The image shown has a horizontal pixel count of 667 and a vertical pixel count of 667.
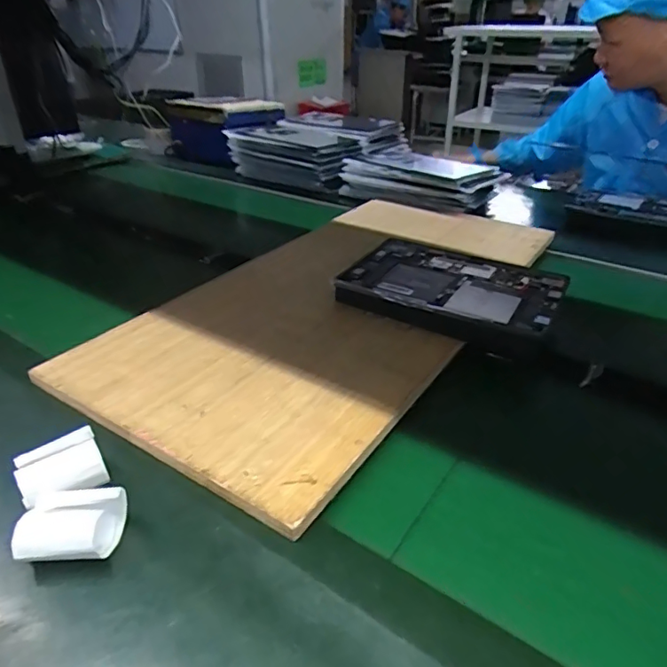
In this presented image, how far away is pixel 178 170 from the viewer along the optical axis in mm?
1399

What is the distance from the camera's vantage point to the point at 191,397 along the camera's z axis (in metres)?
0.50

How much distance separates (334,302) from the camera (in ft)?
2.14

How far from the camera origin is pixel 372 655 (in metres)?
0.31

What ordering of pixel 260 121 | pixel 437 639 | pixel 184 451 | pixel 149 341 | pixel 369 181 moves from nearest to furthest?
pixel 437 639 < pixel 184 451 < pixel 149 341 < pixel 369 181 < pixel 260 121

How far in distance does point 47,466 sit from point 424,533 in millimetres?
294

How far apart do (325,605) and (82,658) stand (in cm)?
15.3

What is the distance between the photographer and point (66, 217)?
1084mm

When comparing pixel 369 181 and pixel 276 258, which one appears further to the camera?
pixel 369 181

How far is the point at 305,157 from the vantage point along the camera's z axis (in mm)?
1098

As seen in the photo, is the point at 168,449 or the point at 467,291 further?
the point at 467,291

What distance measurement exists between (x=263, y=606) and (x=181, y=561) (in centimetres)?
7.3

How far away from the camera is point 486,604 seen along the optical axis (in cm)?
36.2

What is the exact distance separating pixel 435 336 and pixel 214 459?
0.959 ft

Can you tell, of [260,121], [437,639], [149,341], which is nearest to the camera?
[437,639]

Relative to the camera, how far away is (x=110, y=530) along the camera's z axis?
381 mm

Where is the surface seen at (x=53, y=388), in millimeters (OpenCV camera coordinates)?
(-279, 55, 517)

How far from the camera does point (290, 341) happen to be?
58.0cm

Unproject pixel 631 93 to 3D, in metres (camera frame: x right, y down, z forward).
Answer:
(0.599, -0.483, 1.045)

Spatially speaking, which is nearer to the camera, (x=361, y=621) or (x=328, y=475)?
(x=361, y=621)

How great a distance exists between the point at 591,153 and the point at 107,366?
42.58 inches

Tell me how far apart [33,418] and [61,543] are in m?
0.21

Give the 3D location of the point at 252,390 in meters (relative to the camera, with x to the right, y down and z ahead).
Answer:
(-0.079, 0.055, 0.504)
